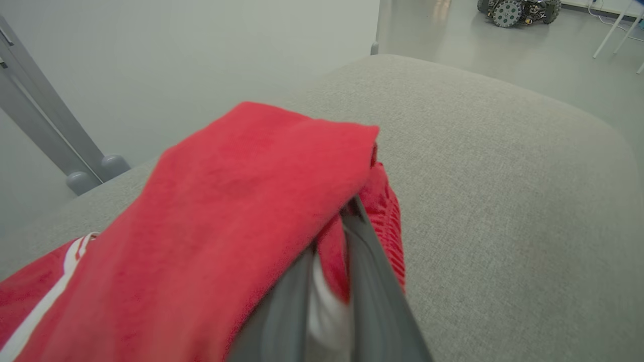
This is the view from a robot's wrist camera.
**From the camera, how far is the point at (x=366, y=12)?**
0.853m

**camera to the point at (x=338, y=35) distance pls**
0.810m

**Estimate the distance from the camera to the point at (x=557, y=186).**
0.253m

